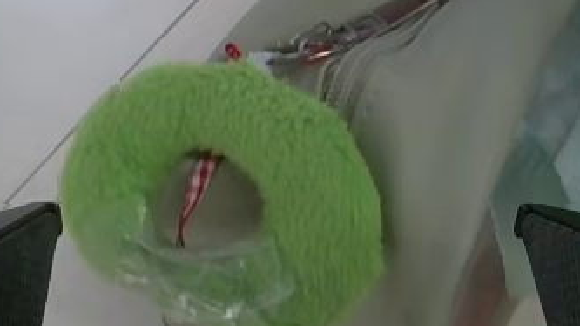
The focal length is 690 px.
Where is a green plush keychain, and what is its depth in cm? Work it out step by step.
Location: (175, 110)
Edge pixels: (85, 120), (379, 276)
Apparent span = sqrt((379 - 85)^2 + (276 - 120)^2) = 333 px
True span: about 7.1 cm
Depth = focal length * true span / apparent span = 690 * 7.1 / 333 = 14.7 cm
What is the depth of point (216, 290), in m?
0.143
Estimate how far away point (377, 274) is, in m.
0.139
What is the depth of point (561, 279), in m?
0.093
